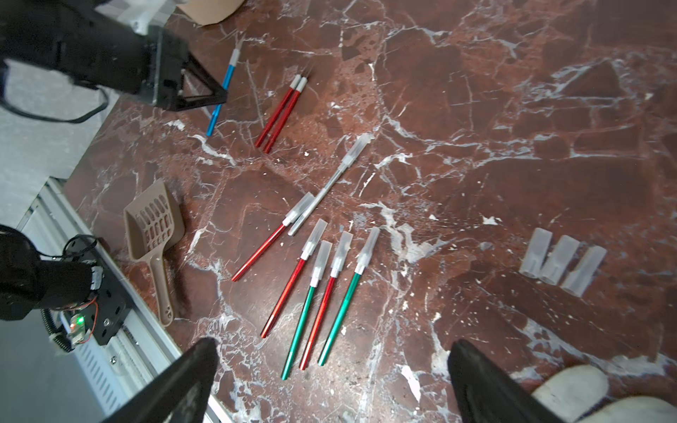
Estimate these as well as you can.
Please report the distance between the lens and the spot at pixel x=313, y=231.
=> 0.274 m
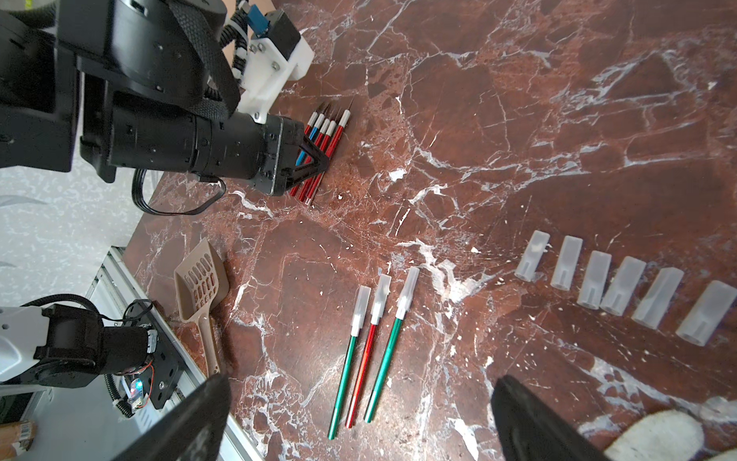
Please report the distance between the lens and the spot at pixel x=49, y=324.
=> 0.316 m
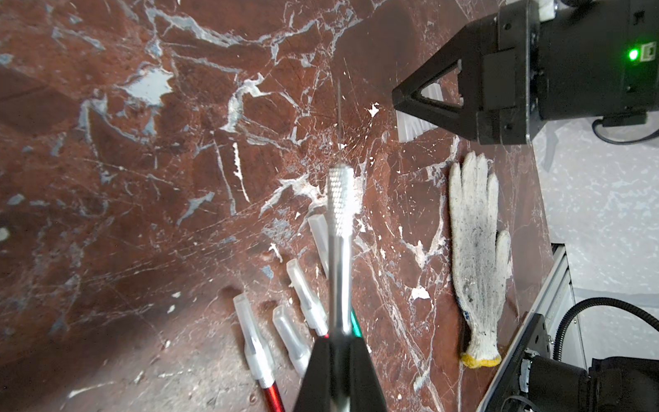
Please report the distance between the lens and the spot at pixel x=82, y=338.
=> 0.117 m
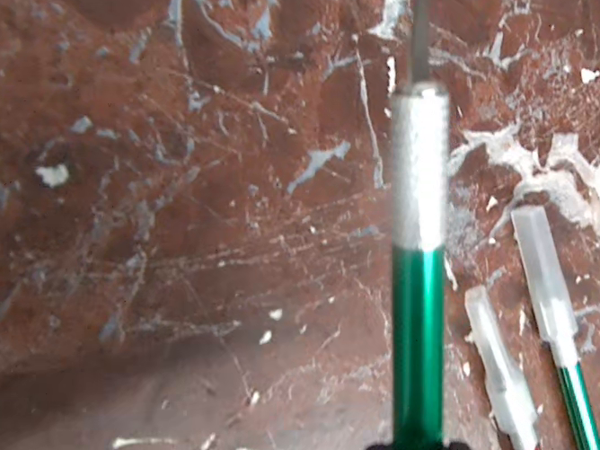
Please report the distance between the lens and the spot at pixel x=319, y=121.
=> 0.175 m
